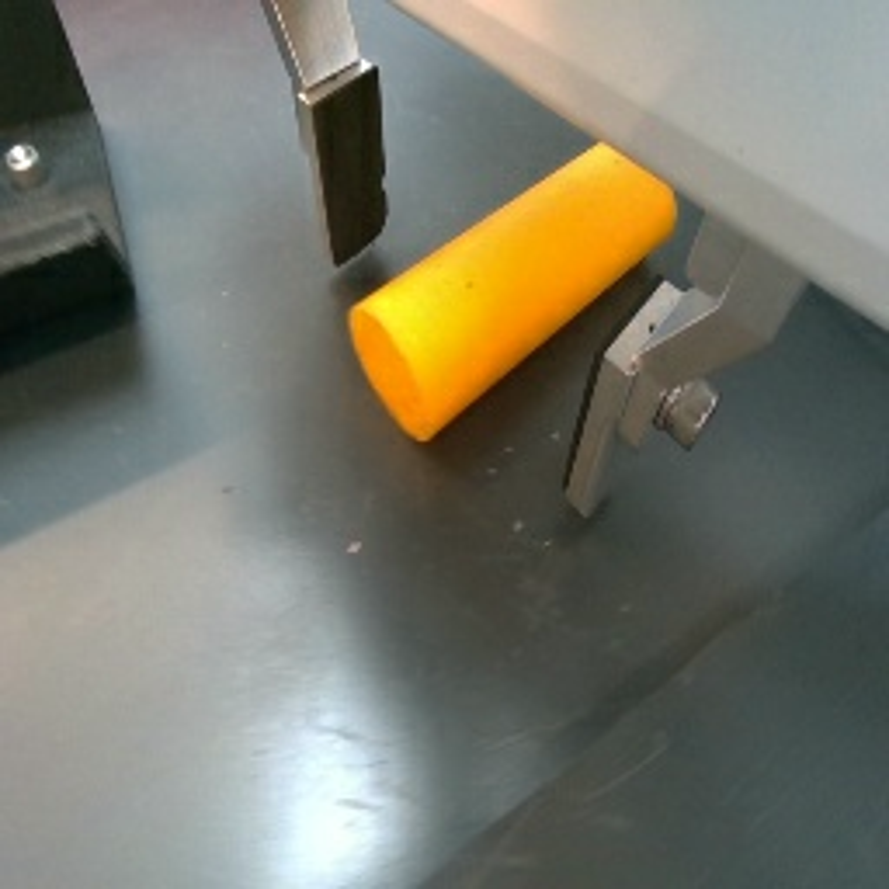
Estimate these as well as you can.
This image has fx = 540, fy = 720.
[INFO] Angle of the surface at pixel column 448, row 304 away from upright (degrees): 82 degrees
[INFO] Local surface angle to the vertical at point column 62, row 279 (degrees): 38 degrees
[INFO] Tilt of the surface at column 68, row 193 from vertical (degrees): 90 degrees
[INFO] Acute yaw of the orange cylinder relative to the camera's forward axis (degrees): 49 degrees
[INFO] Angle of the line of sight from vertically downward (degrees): 36 degrees
